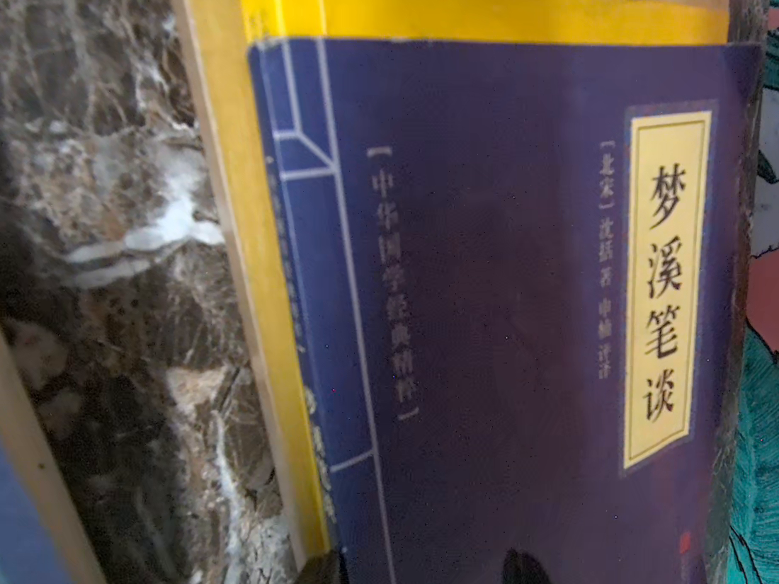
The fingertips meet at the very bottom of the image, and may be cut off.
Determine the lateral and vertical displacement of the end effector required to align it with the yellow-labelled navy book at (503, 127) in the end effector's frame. 1.9 centimeters right, then 7.5 centimeters up
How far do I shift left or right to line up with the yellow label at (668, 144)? 6.9 centimeters right
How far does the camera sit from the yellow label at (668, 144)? 12.8 centimeters
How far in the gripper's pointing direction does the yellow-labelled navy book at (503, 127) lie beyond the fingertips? 4.2 centimeters
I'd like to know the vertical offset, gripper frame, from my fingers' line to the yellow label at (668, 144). 6.7 centimeters up
